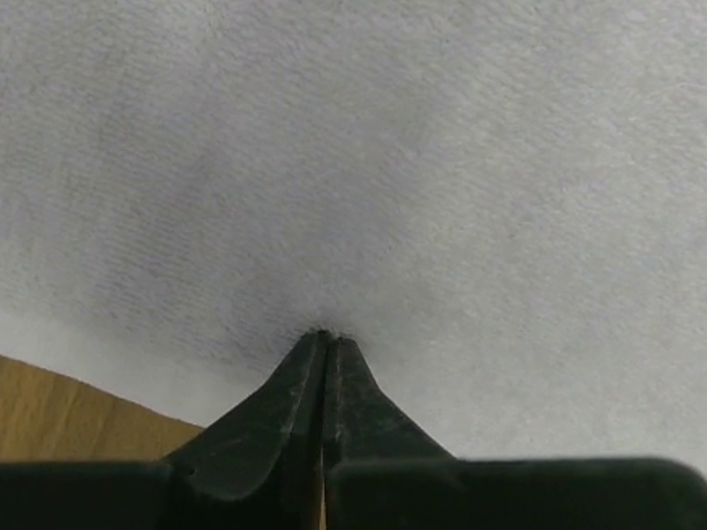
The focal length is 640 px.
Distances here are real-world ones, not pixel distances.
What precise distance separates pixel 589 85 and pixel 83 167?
0.316ft

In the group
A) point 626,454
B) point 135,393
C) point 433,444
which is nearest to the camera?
point 433,444

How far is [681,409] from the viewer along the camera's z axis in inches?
6.54

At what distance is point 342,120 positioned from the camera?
0.118m

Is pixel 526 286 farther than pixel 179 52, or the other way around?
pixel 526 286

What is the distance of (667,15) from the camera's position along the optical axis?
4.27 inches

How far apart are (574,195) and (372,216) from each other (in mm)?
41

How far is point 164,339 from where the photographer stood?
148 millimetres

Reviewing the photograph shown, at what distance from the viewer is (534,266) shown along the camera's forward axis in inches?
5.45

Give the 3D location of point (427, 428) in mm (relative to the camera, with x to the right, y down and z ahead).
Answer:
(20, 44, 168)

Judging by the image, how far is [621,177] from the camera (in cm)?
12.6

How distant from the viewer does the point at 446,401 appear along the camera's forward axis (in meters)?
0.162

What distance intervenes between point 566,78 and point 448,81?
0.021 meters

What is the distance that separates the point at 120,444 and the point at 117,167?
84 mm

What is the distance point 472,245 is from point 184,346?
7.1 centimetres

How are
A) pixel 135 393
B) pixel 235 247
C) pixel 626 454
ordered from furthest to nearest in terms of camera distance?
1. pixel 626 454
2. pixel 135 393
3. pixel 235 247

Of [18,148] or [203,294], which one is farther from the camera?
[203,294]

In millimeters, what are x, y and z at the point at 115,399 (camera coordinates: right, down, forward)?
(-60, 34, 160)

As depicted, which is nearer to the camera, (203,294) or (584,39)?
(584,39)

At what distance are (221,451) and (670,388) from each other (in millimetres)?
128

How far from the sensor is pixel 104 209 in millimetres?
128

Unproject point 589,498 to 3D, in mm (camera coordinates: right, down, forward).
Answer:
(12, 12, 32)

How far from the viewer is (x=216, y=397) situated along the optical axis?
159 mm
